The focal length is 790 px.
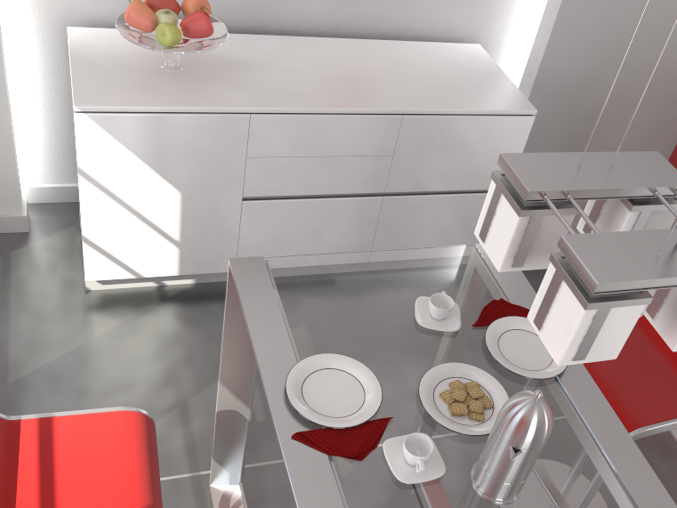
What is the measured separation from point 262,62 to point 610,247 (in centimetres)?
236

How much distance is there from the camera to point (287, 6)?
3.41 m

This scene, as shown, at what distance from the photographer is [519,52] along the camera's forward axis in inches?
153

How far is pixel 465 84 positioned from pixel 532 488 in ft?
6.92

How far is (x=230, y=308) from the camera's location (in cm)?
213

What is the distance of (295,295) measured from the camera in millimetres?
1966

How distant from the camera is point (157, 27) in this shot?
110 inches

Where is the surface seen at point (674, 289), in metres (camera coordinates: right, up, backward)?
(0.49, -0.05, -1.13)

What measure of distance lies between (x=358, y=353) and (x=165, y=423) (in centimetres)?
124

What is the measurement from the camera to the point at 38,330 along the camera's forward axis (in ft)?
10.1

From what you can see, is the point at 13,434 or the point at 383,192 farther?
the point at 383,192

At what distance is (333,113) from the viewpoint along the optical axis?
9.89ft

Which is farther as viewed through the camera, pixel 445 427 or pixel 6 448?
pixel 6 448

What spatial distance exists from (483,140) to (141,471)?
80.6 inches

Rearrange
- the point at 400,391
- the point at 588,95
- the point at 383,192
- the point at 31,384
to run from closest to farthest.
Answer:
the point at 400,391 < the point at 31,384 < the point at 383,192 < the point at 588,95

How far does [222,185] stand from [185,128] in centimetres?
29

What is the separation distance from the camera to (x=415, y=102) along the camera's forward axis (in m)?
3.13

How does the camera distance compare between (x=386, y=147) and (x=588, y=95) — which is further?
(x=588, y=95)

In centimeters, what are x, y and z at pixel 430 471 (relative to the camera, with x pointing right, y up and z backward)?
(19, -45, -160)

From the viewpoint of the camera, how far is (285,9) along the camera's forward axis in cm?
341

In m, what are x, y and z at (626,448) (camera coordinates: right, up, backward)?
(0.65, -0.44, -1.74)

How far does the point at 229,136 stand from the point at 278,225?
49 centimetres

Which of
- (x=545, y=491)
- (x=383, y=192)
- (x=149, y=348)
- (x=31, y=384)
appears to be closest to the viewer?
(x=545, y=491)
